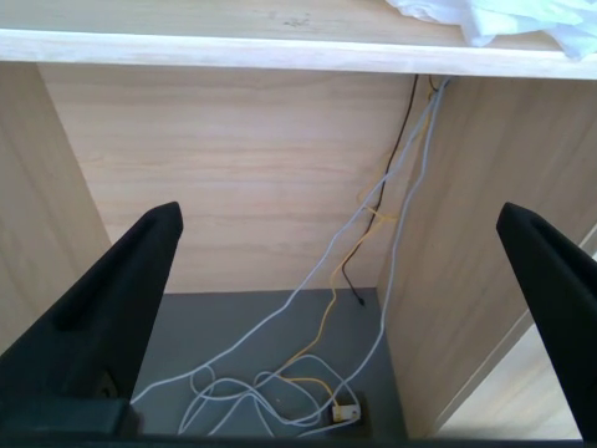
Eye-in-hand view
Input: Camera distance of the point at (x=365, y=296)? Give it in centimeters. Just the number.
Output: 117.4
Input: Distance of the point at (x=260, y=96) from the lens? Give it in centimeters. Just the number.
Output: 75.8
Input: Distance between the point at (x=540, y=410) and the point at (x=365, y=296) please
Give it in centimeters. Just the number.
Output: 52.2
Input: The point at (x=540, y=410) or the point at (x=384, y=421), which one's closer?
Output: point at (x=540, y=410)
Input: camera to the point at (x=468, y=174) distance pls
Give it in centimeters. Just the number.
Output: 66.1
